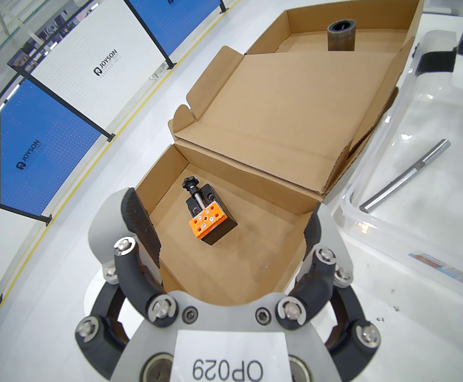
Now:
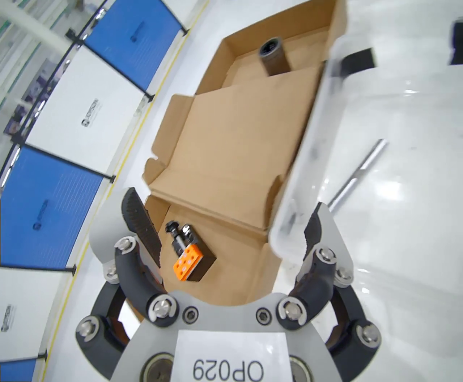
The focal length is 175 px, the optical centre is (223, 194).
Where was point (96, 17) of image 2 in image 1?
out of view
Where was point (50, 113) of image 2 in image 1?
[64, 50]
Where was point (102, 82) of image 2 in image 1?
[126, 34]
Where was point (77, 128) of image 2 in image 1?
[87, 75]
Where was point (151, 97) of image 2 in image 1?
[172, 64]
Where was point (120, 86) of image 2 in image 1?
[143, 44]
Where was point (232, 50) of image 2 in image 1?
[290, 24]
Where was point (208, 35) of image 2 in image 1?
[246, 19]
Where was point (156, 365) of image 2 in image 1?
on the gripper
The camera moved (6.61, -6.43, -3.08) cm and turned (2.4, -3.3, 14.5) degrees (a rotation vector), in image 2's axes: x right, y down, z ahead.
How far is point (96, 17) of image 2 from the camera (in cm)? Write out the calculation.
Match in image 1: out of view, so can't triangulate
Estimated depth: about 194.3 cm
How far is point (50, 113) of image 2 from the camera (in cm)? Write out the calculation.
Match in image 1: (64, 50)
Lens distortion: too large to triangulate
Estimated depth: about 178.6 cm
